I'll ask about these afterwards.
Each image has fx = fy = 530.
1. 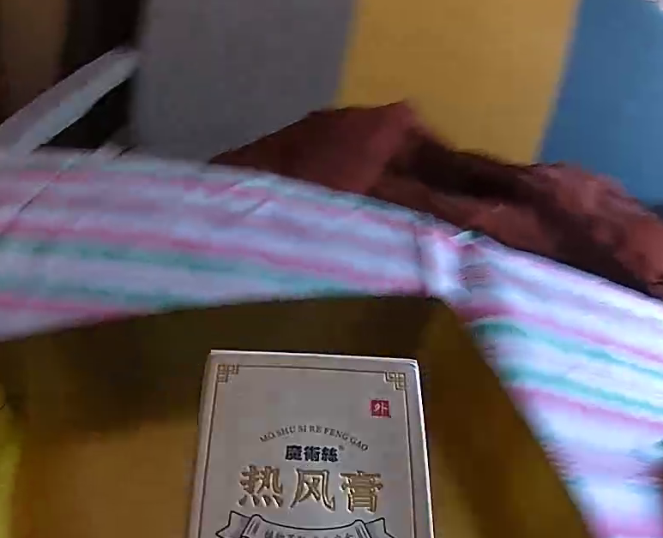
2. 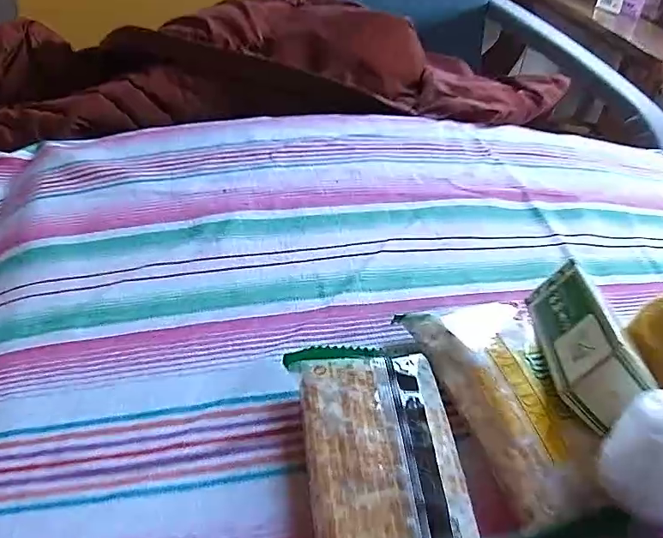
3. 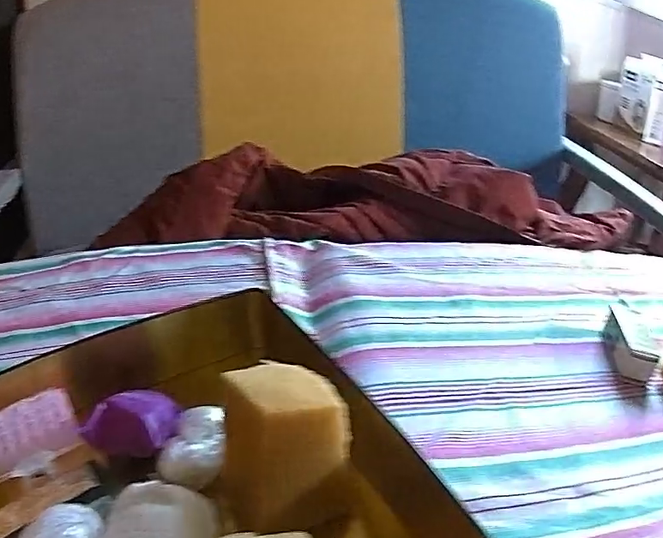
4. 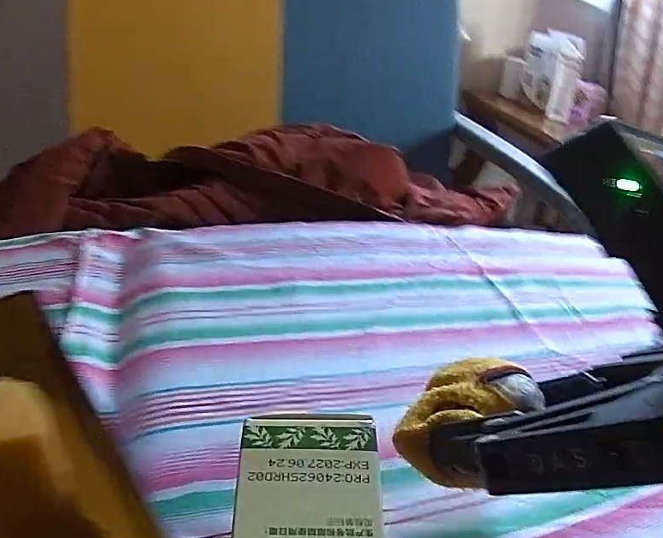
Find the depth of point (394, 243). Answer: 20 inches
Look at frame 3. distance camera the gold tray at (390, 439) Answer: 10 inches
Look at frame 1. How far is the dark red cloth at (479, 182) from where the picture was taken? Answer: 24 inches
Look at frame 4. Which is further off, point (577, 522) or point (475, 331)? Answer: point (475, 331)
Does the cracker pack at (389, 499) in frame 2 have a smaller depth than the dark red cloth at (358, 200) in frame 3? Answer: yes
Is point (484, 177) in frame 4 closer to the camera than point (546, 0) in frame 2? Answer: no
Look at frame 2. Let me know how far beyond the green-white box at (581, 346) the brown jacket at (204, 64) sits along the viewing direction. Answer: 9 inches
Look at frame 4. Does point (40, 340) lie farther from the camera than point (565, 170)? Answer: yes
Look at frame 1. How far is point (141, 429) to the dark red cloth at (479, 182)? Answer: 19 inches
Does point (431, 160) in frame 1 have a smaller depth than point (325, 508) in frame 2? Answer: no
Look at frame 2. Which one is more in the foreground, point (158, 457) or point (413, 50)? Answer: point (158, 457)
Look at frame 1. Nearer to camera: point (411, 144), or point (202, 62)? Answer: point (411, 144)
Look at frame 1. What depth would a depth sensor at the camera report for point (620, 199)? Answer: 25 inches
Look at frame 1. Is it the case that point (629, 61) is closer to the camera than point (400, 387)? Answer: no
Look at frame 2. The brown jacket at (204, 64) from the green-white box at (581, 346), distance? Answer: 14 inches
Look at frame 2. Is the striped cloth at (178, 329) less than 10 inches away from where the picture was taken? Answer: yes
